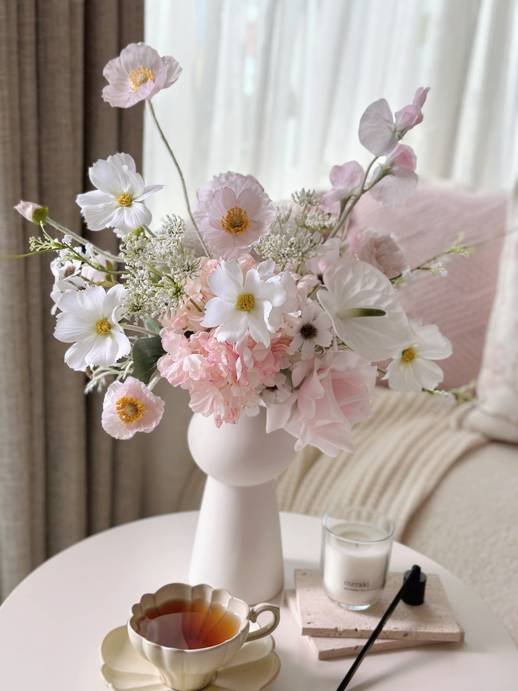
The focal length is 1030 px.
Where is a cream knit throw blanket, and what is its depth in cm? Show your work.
Pixel: (375, 462)
Edges: (182, 508), (485, 437)
Size in pixels = sqrt((485 - 182)**2 + (508 - 437)**2) = 311 px
Physical size ~ 48.0 cm
Distance from the camera = focal length * physical size / size in pixels = 1030 * 48.0 / 311 = 159.0 cm
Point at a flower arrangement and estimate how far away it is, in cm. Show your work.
Pixel: (240, 288)
Edges: (33, 250), (444, 337)
Size in pixels = sqrt((444 - 33)**2 + (337 - 250)**2) = 420 px
Physical size ~ 37.3 cm
Distance from the camera = focal length * physical size / size in pixels = 1030 * 37.3 / 420 = 91.5 cm
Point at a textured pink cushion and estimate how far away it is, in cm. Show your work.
Pixel: (464, 273)
Edges: (428, 186), (475, 378)
Size in pixels = sqrt((475 - 428)**2 + (378 - 186)**2) = 198 px
Physical size ~ 33.6 cm
Distance from the camera = focal length * physical size / size in pixels = 1030 * 33.6 / 198 = 174.8 cm
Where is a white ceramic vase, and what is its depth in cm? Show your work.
Pixel: (240, 506)
Edges: (241, 416), (241, 598)
Size in pixels = 598 - 416 = 182 px
Physical size ~ 18.8 cm
Distance from the camera = focal length * physical size / size in pixels = 1030 * 18.8 / 182 = 106.4 cm
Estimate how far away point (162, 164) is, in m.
1.71
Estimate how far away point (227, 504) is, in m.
1.06
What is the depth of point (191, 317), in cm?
91.8
